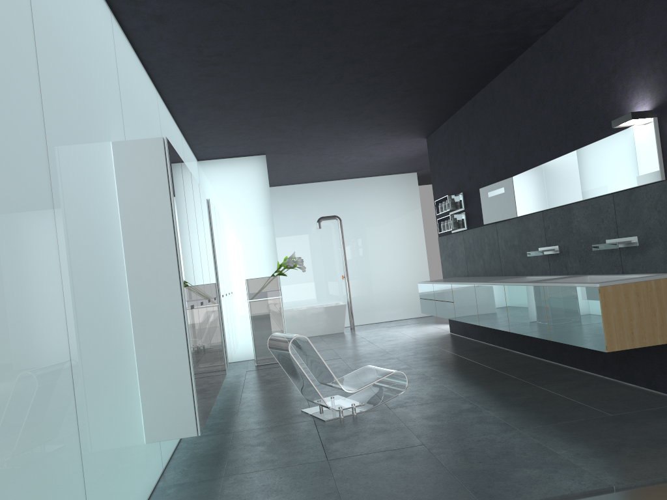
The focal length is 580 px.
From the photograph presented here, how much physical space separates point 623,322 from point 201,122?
6.07m

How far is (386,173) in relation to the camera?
1479 cm

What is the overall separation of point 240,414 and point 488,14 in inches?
193

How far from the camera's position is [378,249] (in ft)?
48.9

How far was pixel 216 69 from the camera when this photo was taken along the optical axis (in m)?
6.31

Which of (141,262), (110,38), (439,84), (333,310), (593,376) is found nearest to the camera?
(141,262)

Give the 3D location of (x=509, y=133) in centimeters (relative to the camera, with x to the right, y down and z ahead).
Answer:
(231, -171, 761)

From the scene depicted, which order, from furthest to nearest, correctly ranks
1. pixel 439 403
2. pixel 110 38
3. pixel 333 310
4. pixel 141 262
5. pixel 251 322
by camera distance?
pixel 333 310, pixel 251 322, pixel 439 403, pixel 110 38, pixel 141 262

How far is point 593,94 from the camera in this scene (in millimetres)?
5674

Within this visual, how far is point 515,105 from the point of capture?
7330 mm

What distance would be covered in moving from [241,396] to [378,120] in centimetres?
488

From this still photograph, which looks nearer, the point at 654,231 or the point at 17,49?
the point at 17,49

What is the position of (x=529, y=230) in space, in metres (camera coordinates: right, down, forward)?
(2.48, -0.41, 7.31)

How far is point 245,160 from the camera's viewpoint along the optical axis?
10773mm

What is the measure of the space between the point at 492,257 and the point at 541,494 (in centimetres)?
556

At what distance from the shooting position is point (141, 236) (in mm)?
4222

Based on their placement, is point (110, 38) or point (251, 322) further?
point (251, 322)

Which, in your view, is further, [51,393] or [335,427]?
[335,427]

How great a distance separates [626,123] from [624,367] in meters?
2.36

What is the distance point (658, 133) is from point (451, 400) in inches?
121

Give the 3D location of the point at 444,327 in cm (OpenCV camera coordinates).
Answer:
(235, 137, 1222)

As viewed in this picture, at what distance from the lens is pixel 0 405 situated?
6.85 ft

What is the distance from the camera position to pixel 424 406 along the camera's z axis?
5733 millimetres
